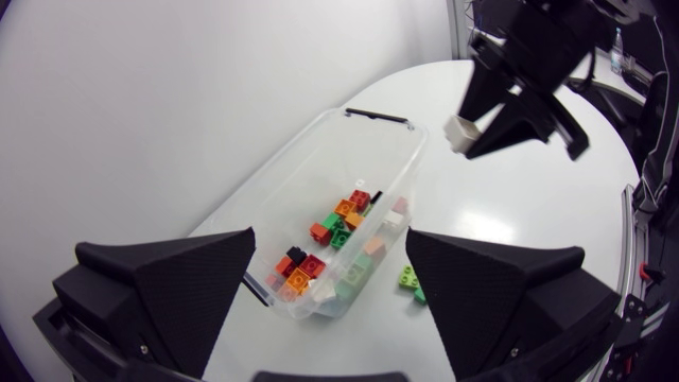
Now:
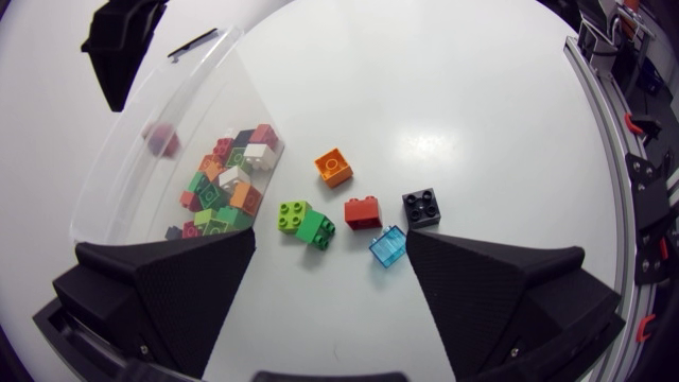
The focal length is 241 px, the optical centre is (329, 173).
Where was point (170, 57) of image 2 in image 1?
[346, 111]
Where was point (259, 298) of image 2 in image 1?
[362, 326]
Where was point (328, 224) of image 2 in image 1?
hidden
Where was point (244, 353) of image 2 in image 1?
[331, 363]
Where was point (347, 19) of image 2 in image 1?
hidden
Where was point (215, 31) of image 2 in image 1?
[408, 123]
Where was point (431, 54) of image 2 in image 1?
[529, 178]
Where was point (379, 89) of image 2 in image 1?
[488, 198]
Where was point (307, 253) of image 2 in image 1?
[412, 303]
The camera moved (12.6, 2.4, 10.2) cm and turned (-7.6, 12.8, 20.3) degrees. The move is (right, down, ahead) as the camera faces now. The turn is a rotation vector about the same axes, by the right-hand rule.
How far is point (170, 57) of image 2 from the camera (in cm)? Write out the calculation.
Match in image 1: (346, 111)
Lens distortion: too large to triangulate
Estimated depth ≈ 24.9 cm
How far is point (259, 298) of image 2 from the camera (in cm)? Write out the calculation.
Match in image 1: (362, 326)
Lens distortion: too large to triangulate
Estimated depth ≈ 23.5 cm
